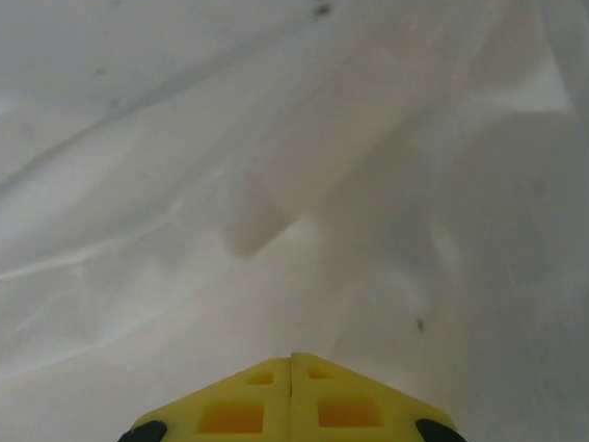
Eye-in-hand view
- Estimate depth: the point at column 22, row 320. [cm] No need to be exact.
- 16 centimetres
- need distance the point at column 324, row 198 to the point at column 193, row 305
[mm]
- 56 millimetres
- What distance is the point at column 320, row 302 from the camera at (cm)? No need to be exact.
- 11 centimetres
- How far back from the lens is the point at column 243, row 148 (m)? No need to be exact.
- 0.11 metres
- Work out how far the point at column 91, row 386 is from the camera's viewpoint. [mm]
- 154 millimetres
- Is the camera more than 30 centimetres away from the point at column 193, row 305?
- nope
